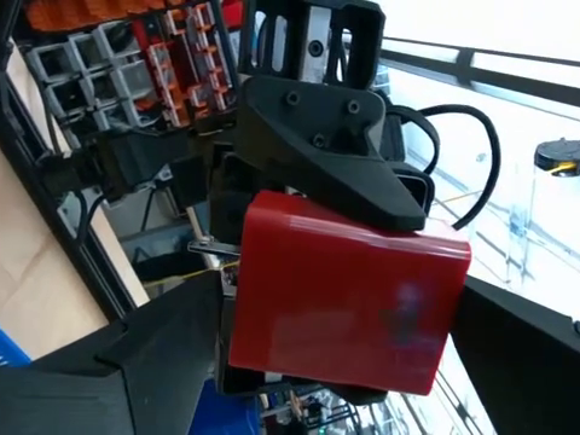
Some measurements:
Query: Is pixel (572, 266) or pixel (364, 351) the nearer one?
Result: pixel (364, 351)
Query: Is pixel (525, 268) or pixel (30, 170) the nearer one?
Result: pixel (30, 170)
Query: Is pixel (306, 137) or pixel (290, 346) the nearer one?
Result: pixel (290, 346)
